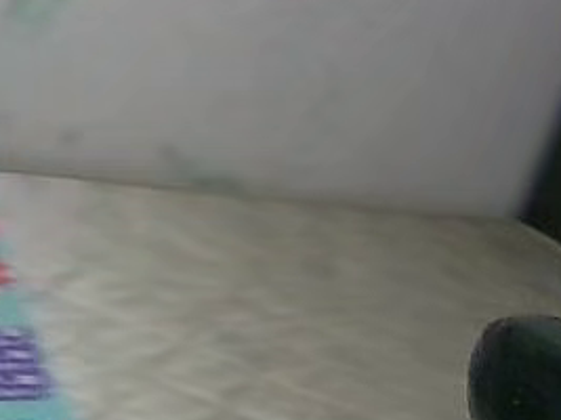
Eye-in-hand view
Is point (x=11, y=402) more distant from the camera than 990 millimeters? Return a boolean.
False
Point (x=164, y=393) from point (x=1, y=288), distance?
247 millimeters
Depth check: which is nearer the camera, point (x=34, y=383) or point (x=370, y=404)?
Point (x=34, y=383)
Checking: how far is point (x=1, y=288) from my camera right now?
966 millimeters
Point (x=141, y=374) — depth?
891 millimeters
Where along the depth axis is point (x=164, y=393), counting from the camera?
874 millimeters
